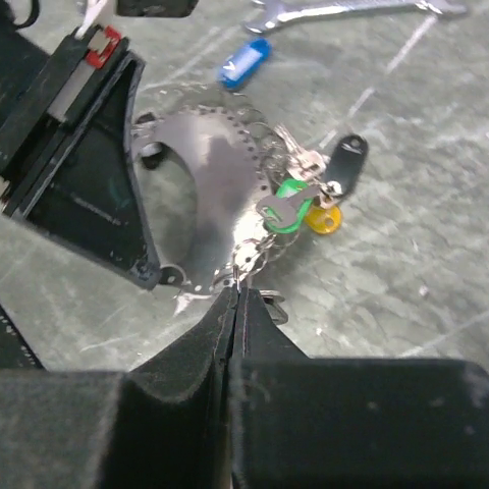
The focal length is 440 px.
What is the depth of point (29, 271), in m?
0.365
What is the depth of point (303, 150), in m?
0.313
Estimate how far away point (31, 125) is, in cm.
18.9
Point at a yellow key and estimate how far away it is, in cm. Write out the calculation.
Pixel: (322, 219)
Edges: (305, 220), (341, 220)
Size in pixels = 341 − 305 = 36 px
Physical size ≈ 2.4 cm
Depth = focal length × physical size / size in pixels = 440 × 2.4 / 36 = 29.3 cm
